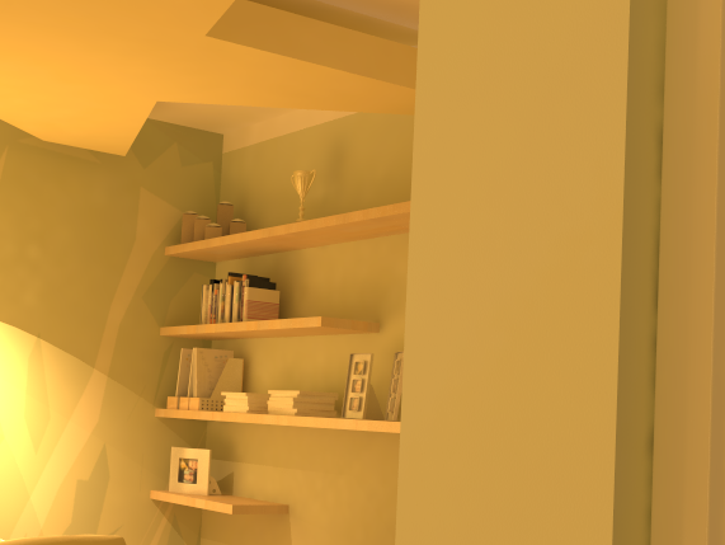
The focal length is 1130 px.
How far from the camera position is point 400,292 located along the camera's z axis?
458cm

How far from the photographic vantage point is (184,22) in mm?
3446

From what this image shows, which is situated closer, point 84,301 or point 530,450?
point 530,450

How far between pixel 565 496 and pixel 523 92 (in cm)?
47

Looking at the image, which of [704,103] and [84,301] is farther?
[84,301]

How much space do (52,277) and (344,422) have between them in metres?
1.72

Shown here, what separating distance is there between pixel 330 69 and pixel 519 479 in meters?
2.76

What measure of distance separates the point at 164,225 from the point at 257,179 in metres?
0.52

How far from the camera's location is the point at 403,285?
457 centimetres

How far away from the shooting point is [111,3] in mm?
3303

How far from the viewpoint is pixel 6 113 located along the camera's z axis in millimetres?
4587

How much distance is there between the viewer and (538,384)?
1.28 metres

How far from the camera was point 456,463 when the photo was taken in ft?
4.48

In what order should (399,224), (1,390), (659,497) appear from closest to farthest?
(659,497) < (399,224) < (1,390)

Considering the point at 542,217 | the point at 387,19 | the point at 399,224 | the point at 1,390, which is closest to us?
the point at 542,217

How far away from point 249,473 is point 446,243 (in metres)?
4.03

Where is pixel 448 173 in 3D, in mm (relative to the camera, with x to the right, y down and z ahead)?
(107, -124, 1439)

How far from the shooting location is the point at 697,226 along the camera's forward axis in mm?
1216

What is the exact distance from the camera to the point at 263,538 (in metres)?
5.13

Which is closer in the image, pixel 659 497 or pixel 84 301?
pixel 659 497

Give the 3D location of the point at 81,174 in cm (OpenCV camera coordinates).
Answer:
(-133, -47, 530)

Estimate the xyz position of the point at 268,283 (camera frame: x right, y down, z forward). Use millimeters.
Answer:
(-429, 52, 5123)

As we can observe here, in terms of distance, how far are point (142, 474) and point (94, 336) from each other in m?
0.72
